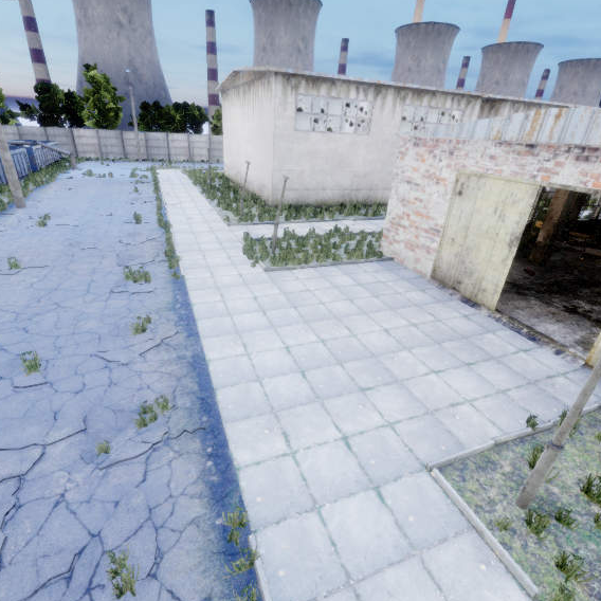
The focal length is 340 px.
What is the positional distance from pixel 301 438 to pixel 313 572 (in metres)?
2.08

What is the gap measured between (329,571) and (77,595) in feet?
9.76

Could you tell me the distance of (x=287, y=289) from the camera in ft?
38.6

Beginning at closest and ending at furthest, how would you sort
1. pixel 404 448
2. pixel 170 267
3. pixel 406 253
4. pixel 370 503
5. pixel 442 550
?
pixel 442 550 < pixel 370 503 < pixel 404 448 < pixel 170 267 < pixel 406 253

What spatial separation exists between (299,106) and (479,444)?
126ft

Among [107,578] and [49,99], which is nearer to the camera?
[107,578]

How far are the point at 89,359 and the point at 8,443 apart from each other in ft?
7.85

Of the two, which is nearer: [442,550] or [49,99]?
[442,550]

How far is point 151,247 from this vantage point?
1483 centimetres

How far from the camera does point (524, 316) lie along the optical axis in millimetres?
10873

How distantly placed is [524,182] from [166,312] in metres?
10.8

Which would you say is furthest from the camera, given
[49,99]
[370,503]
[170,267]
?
[49,99]

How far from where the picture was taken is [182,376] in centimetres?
736

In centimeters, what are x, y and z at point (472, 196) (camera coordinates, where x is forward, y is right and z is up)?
(1124, 558, 340)

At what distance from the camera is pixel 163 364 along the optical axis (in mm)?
7669

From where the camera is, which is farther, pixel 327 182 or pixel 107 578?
pixel 327 182

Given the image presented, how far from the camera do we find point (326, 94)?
21404mm

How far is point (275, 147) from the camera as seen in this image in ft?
70.8

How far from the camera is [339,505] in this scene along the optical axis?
5.07m

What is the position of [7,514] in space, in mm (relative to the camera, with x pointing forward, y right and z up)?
(4548, -4051, -2960)

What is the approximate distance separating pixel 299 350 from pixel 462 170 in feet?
27.2

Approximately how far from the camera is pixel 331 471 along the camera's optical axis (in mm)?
5564

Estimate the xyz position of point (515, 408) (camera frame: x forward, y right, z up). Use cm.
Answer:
(722, 448, -226)
